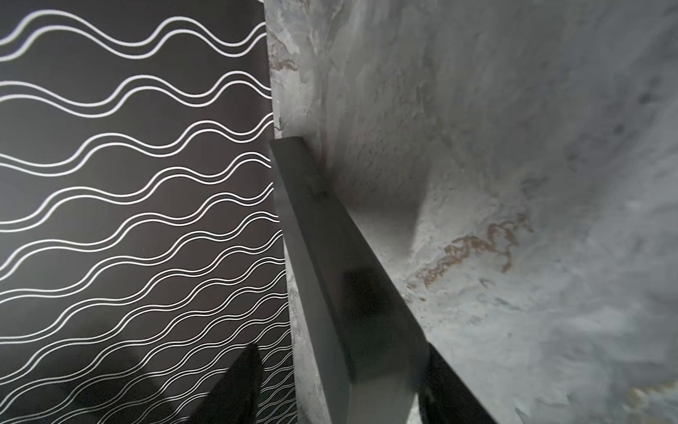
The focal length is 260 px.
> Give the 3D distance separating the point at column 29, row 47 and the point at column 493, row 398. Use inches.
14.1 in.
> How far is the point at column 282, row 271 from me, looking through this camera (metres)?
0.443 m.
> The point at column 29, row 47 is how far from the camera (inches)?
7.2 in.
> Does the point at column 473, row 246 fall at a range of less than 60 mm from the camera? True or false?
False.
